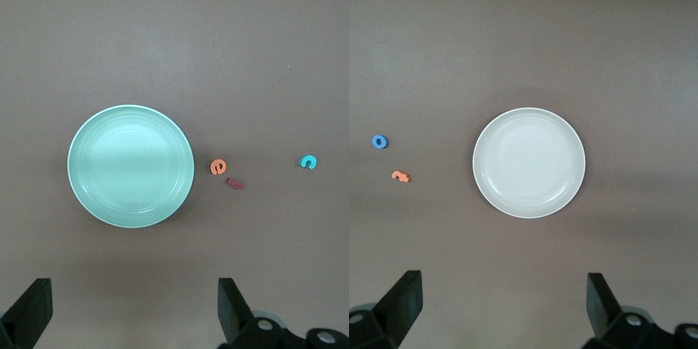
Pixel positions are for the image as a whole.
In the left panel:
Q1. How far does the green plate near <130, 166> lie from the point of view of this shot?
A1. Maybe 0.457m.

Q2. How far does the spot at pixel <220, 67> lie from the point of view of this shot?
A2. Maybe 0.433m.

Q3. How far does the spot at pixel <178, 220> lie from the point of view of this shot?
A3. Maybe 0.489m.

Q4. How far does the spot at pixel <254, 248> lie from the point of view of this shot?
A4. Maybe 0.513m.

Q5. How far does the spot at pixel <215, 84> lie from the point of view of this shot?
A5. Maybe 0.438m.

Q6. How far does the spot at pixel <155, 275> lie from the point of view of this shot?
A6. Maybe 0.512m.

